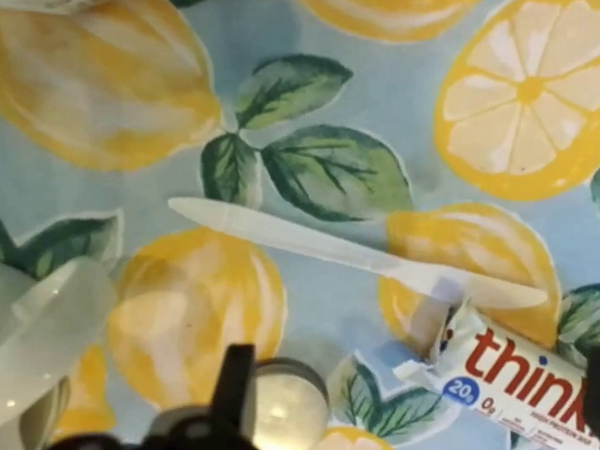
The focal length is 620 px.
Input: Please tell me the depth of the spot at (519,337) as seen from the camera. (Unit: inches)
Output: 9.6 in from the camera.
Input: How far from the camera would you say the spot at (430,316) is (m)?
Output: That's 0.251 m.
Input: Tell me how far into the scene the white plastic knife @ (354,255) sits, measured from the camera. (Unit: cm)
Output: It's about 24.0 cm away.
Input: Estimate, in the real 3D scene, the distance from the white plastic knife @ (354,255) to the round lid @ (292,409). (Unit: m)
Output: Looks like 0.137 m.
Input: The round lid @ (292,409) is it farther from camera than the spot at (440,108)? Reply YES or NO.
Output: NO.
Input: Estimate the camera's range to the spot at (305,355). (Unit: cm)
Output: The spot at (305,355) sits about 25.3 cm away.
